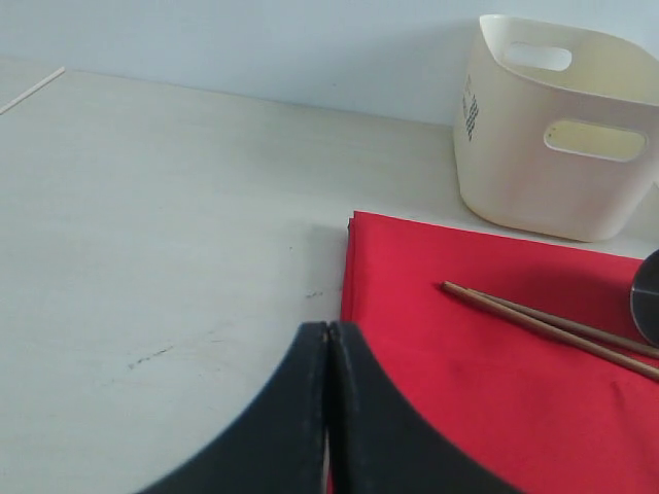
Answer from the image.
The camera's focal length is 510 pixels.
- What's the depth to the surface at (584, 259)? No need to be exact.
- 0.44m
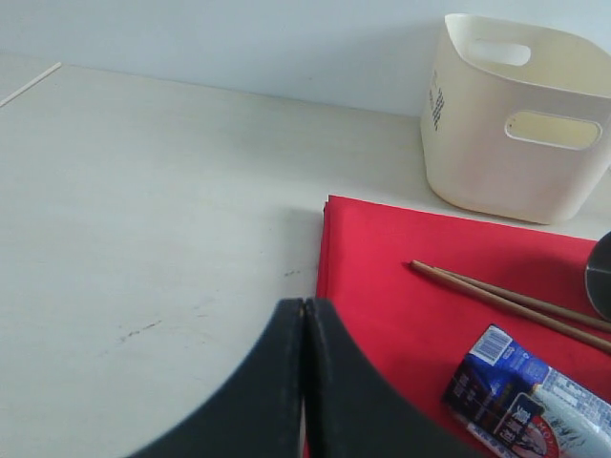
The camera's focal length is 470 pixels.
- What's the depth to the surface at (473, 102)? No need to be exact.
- 0.44m
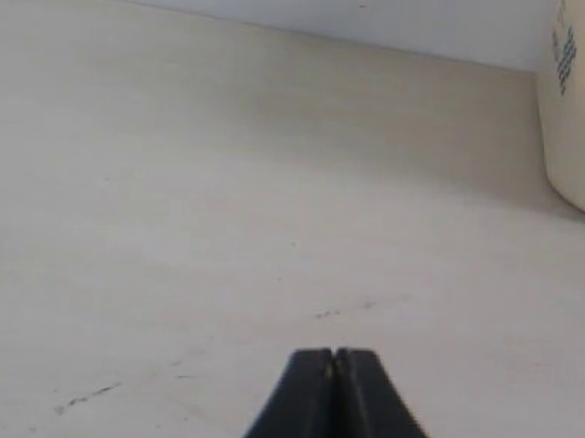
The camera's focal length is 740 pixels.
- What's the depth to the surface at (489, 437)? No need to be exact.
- 0.33m
